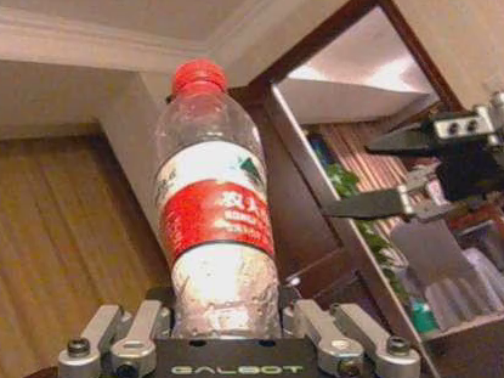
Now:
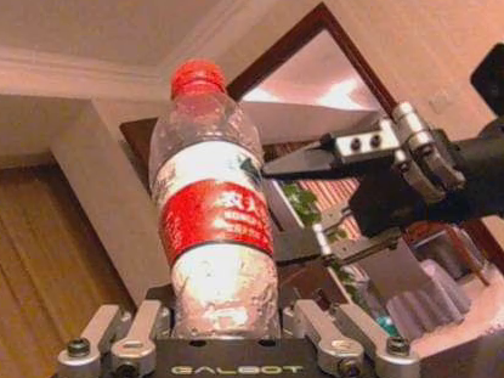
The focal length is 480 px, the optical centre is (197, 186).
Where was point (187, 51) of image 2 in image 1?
[235, 26]
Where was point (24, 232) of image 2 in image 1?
[69, 199]
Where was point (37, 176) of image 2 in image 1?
[82, 146]
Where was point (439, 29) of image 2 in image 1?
[500, 9]
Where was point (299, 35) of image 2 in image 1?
[350, 13]
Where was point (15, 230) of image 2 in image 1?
[60, 197]
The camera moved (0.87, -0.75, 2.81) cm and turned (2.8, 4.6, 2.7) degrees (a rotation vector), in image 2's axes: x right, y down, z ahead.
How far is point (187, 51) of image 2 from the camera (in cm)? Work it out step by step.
Same point in image 1: (235, 26)
Lens distortion: small
Without the rotation = (235, 26) rotated by (-2.8, -4.6, -2.7) degrees = (189, 51)
Disparity in x = 189 − 187 = 2 px, too small to triangulate
Depth ≈ 293.7 cm
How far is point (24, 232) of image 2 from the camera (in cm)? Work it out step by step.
Same point in image 1: (69, 199)
Lens distortion: small
Without the rotation = (69, 199) rotated by (-2.8, -4.6, -2.7) degrees = (28, 230)
Disparity in x = 28 − 24 = 4 px, too small to triangulate
Depth ≈ 268.5 cm
